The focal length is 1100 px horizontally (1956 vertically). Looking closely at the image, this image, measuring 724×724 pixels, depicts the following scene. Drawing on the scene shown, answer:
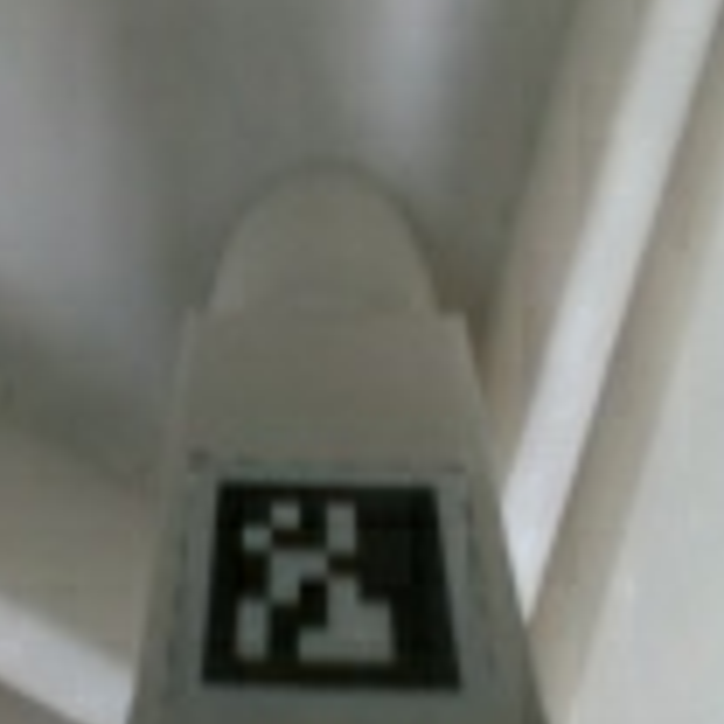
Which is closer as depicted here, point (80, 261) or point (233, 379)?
point (233, 379)

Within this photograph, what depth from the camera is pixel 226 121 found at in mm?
145

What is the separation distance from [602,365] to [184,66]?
2.23 inches

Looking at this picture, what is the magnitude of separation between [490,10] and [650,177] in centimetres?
2.8

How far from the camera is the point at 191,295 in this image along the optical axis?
0.150 m

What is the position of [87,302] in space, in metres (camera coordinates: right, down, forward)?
(-0.038, -0.005, 0.150)

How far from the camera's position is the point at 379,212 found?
0.477 ft

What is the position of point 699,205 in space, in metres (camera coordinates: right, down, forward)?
(0.036, -0.009, 0.124)

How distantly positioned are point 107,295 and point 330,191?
0.032 m

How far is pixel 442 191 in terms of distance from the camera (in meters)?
0.148

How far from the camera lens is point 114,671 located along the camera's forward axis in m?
0.140

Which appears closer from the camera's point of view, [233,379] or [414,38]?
[233,379]

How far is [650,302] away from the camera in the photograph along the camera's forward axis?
12.7cm

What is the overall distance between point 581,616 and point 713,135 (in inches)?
1.35

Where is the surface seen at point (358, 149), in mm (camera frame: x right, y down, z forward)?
(-1, -16, 147)

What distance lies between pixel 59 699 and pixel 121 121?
44mm

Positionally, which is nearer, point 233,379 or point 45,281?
point 233,379

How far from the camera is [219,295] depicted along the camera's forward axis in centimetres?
14.6

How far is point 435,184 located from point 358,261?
0.047 ft

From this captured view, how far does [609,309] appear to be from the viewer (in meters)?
0.127

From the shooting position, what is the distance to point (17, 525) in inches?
5.67
